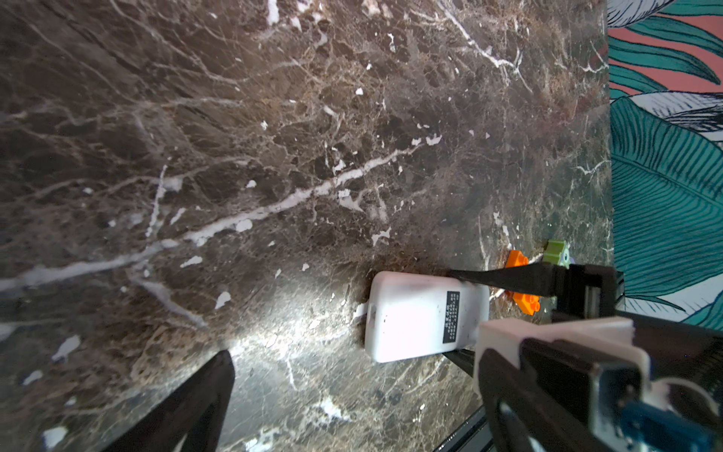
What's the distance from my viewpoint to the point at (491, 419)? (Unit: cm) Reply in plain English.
Roughly 8.7 cm.

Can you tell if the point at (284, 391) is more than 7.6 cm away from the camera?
yes

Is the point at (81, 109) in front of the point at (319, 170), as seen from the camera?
yes

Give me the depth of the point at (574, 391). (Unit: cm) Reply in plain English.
The point at (574, 391) sits about 9.0 cm away.

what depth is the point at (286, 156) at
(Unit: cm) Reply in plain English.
It's about 14.6 cm away.

